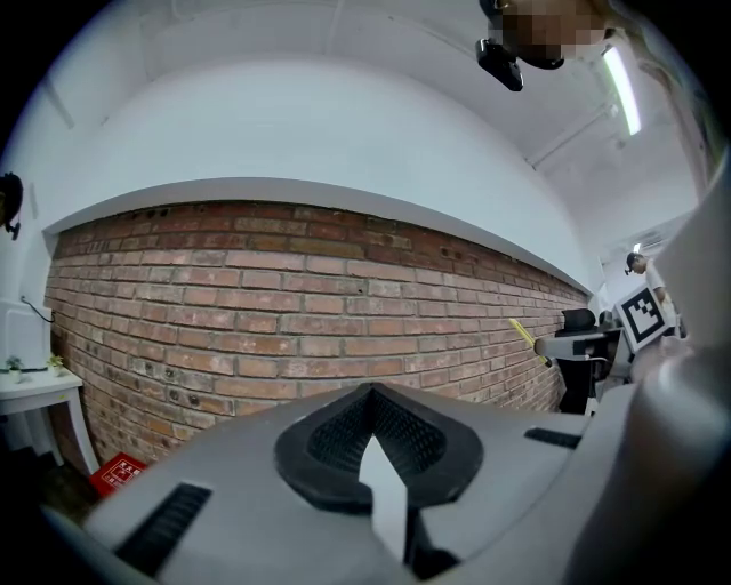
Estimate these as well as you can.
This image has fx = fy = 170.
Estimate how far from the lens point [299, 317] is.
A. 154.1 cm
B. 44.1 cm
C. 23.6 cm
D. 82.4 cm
B
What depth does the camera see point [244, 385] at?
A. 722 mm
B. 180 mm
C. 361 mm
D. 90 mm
C
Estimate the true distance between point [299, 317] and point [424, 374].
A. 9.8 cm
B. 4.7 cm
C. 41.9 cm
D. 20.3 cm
C
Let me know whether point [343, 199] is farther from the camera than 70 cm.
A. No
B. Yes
A
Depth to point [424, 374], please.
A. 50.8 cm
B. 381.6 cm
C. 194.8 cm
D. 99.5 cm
A
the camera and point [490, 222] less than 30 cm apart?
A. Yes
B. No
B
